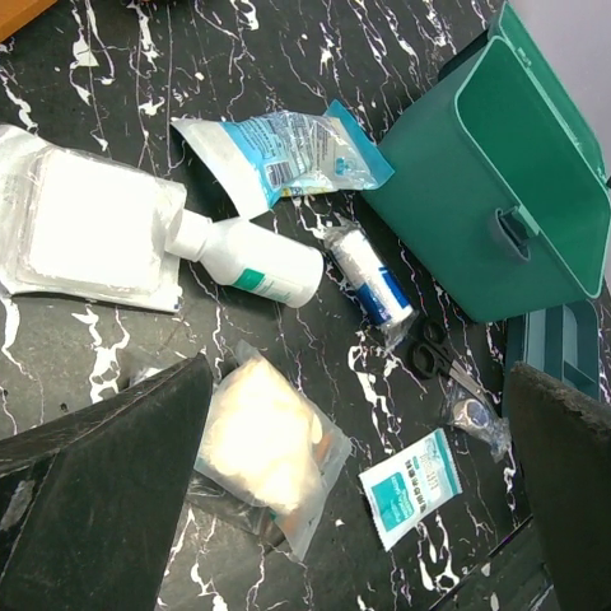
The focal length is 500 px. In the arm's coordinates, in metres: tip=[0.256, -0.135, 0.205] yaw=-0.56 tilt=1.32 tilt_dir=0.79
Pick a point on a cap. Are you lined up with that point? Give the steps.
Cap: at (187, 232)
Going straight down, the gripper lands at: (140, 431)
Error right in the picture ≈ -0.002 m
Error up in the picture ≈ 0.113 m
Picture right, in the arm's axes = (cos(yaw), sin(yaw)) = (cos(-0.56), sin(-0.56)) = (0.847, -0.531)
Picture up, in the arm's axes = (-sin(yaw), cos(yaw)) = (0.531, 0.847)
Move = error right × picture right + error up × picture up = -0.002 × (0.847, -0.531) + 0.113 × (0.531, 0.847) = (0.058, 0.097) m
New position = tip + move = (0.256, -0.135) + (0.058, 0.097) = (0.314, -0.038) m
Length of the move = √(0.058² + 0.097²) = 0.113 m
Lined up (within 0.02 m)? 0.113 ≥ 0.02, so no
